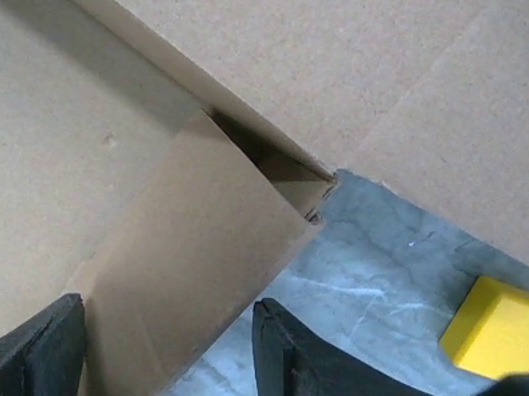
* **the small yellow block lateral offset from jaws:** 4.0 inches to the right
